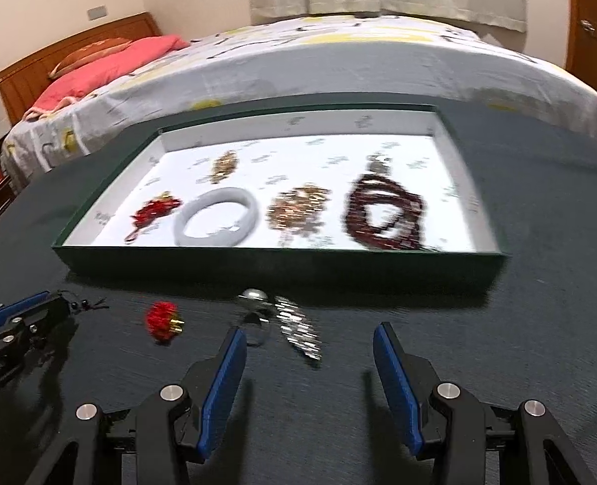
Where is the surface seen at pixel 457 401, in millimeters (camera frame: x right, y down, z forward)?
(43, 42, 66)

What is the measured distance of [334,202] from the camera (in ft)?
0.744

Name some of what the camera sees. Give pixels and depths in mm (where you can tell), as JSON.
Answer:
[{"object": "silver ring", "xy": [255, 317]}, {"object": "silver brooch", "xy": [301, 334], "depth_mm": 145}]

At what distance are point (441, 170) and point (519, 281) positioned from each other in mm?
124

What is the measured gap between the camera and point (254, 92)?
533 millimetres

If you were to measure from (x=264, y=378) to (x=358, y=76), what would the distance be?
498 millimetres

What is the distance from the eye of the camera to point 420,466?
96 mm

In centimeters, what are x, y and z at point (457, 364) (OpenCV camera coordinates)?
(7.7, 5.9, 12.6)

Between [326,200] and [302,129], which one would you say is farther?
[302,129]

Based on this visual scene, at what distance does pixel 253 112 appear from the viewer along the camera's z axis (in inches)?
12.33

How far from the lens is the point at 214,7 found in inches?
61.19

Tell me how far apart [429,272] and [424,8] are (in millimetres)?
1831

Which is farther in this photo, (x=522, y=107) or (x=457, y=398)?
(x=522, y=107)

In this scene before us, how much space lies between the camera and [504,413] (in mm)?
64

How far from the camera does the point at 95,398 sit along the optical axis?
136 mm

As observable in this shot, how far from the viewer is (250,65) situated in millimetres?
511

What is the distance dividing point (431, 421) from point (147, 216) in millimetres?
255

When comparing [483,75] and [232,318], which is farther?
[483,75]
